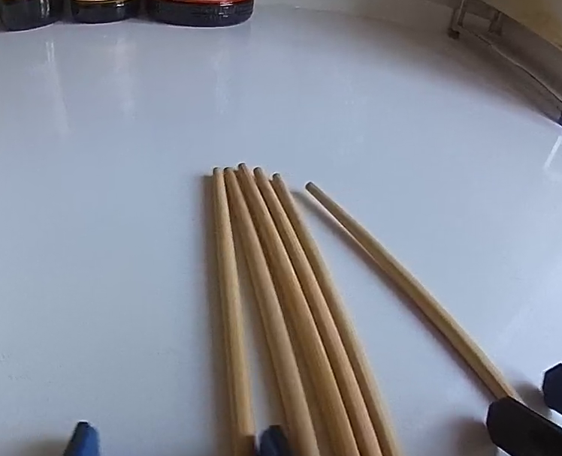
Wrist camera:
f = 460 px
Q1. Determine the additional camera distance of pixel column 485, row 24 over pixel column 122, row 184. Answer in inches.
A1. 14

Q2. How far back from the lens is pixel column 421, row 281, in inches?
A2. 7

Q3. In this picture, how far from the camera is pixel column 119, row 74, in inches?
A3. 11

